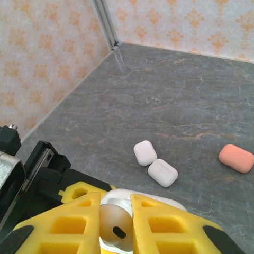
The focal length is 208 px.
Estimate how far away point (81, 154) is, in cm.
54.7
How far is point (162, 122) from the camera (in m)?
0.529
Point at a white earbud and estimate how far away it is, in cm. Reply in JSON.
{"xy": [162, 172], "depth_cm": 42.6}
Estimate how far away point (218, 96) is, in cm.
52.3
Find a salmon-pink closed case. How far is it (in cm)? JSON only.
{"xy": [236, 158], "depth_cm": 39.7}
